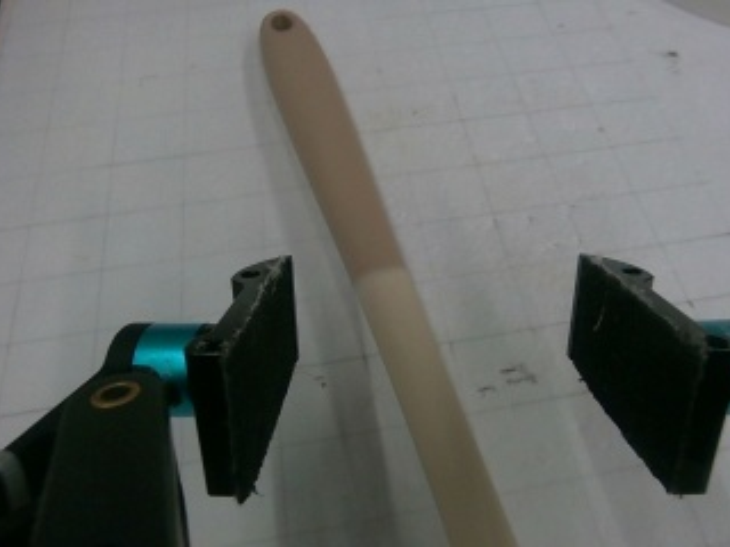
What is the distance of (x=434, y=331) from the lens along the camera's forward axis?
5.37 inches

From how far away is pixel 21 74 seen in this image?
18.7 centimetres

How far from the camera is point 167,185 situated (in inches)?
6.37

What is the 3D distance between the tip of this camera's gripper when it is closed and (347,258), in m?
0.04

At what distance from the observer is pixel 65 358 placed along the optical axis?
0.14 m

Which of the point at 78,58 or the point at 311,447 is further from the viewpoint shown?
the point at 78,58

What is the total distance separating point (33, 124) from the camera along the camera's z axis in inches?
6.89

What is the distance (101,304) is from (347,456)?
0.08m

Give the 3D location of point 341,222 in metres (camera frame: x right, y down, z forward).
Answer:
(-0.007, -0.015, 0.146)

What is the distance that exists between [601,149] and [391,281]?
0.300ft

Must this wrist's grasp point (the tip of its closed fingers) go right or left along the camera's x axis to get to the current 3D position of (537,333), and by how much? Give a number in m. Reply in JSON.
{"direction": "right", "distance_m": 0.035}

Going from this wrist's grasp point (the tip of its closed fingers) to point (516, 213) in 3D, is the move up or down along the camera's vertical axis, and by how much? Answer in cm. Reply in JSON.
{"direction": "up", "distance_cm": 2.5}

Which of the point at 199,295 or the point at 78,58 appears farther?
the point at 78,58

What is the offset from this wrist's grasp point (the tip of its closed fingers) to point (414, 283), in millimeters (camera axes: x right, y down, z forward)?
(1, -3, 28)

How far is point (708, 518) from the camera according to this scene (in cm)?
11.4

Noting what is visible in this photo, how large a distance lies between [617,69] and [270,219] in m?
0.14

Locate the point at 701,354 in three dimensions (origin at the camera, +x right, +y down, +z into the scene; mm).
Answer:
(46, 11, 66)

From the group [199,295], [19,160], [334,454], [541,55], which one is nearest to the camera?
[334,454]

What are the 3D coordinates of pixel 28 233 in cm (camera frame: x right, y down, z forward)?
(-10.2, -1.2, 15.4)

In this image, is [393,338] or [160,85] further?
[160,85]

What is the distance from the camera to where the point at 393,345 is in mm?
129

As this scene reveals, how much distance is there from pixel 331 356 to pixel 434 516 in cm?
4.7

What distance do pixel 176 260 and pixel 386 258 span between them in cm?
6.2

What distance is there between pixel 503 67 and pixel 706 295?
0.351ft

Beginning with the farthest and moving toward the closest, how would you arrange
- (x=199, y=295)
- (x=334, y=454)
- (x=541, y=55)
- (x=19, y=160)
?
(x=541, y=55)
(x=19, y=160)
(x=199, y=295)
(x=334, y=454)

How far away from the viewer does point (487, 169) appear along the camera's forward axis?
163 mm

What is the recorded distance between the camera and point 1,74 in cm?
18.7
